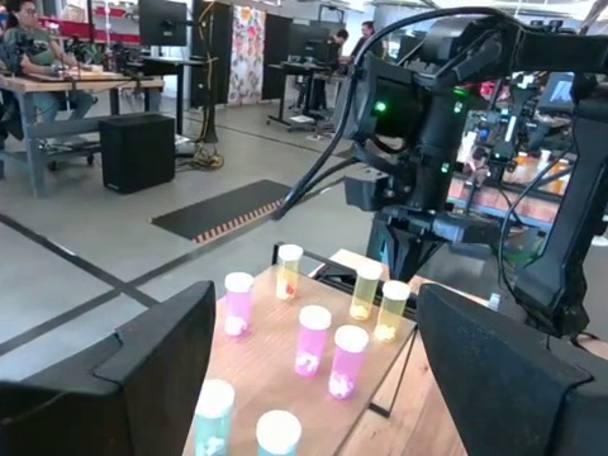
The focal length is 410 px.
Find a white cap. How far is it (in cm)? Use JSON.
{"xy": [278, 424], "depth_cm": 25.2}
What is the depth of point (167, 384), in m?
0.074
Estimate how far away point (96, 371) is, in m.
0.061
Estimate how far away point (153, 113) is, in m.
3.501
